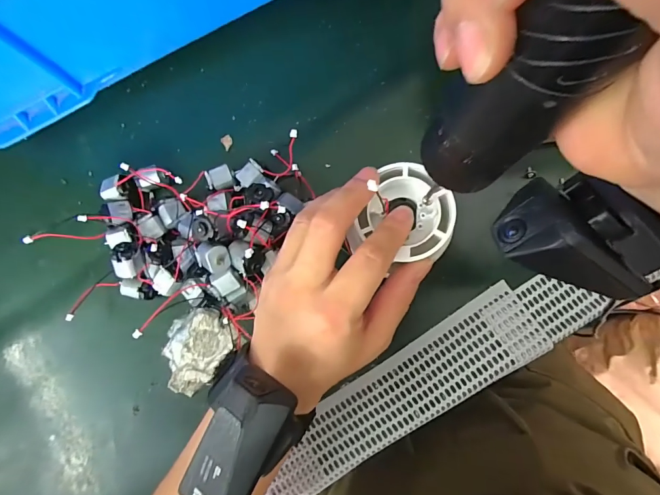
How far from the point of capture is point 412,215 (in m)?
0.201

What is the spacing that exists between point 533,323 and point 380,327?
132 millimetres

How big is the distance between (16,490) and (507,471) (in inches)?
15.94

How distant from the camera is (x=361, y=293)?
17.4 centimetres

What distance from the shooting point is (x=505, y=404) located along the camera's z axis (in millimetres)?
364

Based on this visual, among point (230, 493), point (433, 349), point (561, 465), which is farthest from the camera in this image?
point (561, 465)

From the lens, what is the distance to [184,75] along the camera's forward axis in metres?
0.315

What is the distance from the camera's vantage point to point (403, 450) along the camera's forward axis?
0.346m

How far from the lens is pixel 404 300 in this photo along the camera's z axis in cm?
20.5

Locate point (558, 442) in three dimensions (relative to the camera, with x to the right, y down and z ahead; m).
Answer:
(0.199, 0.171, 0.325)

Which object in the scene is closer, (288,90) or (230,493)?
(230,493)

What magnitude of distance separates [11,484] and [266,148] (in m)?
0.347

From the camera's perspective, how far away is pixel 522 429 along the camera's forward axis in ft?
1.094

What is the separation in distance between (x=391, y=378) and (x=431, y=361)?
32 mm

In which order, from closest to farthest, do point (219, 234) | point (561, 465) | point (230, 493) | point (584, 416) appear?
point (230, 493)
point (219, 234)
point (561, 465)
point (584, 416)

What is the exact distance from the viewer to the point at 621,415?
0.417 metres

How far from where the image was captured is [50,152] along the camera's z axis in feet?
1.031

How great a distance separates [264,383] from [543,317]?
0.203 metres

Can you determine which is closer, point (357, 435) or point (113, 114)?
point (357, 435)

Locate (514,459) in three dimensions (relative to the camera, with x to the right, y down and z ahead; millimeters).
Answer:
(153, 176, 309)

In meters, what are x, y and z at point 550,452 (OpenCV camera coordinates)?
(0.186, 0.172, 0.314)

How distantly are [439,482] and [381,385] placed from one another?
0.118m

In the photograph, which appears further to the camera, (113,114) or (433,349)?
(113,114)
